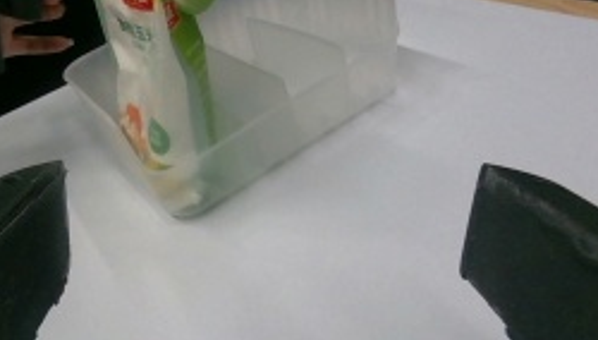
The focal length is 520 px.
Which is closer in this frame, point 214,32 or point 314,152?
point 314,152

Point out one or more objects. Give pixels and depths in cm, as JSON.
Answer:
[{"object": "pouch", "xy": [149, 39], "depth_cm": 31.7}, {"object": "container", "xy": [307, 39], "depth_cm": 40.1}]

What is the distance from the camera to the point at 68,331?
0.979 ft

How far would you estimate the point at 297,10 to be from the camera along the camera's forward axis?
48.3cm

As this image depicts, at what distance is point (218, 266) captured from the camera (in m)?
0.321

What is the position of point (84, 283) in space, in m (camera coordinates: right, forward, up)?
(-0.142, 0.328, -0.076)

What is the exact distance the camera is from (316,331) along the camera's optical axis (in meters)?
0.275

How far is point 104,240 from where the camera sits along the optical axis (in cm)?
35.6

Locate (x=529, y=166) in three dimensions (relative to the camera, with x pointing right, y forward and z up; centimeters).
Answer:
(13.9, 34.4, 0.2)

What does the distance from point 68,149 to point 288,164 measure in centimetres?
22.2

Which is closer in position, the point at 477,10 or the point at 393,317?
the point at 393,317

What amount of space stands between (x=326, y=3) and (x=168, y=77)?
200mm

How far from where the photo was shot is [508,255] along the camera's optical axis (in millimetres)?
91

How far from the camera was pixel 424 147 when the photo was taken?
1.235 feet

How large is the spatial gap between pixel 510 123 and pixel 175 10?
9.32 inches

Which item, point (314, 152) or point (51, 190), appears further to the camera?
point (314, 152)

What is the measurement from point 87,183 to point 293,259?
20.4 centimetres

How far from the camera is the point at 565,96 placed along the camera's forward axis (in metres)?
0.392
